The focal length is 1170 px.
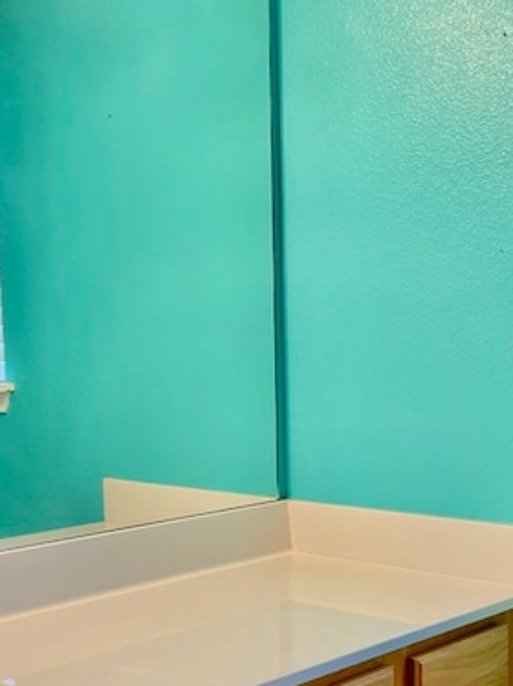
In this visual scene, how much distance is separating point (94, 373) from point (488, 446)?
670 millimetres

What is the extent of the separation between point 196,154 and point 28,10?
1.35 ft

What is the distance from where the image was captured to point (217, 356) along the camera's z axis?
2182mm

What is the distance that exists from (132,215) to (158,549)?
0.59m

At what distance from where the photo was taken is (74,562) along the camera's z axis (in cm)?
185

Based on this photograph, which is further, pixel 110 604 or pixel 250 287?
pixel 250 287

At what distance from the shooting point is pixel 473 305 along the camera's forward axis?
1928mm

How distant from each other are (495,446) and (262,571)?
478mm

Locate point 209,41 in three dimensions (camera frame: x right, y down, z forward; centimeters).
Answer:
(-8, -54, 217)

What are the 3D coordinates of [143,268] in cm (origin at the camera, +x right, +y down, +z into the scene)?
(-20, -13, 210)

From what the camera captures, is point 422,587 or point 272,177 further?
point 272,177

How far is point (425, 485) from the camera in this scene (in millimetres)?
2001

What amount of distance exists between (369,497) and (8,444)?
0.66 metres

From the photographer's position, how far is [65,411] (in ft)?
6.31

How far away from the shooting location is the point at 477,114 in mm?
1918

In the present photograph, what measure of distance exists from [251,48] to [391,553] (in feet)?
3.16

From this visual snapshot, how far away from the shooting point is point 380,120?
2060 millimetres

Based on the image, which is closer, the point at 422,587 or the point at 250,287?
the point at 422,587

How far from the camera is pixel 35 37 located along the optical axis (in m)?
1.91

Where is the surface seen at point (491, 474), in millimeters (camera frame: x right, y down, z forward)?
(388, 216, 1910)

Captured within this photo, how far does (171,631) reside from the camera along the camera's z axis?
1663 millimetres
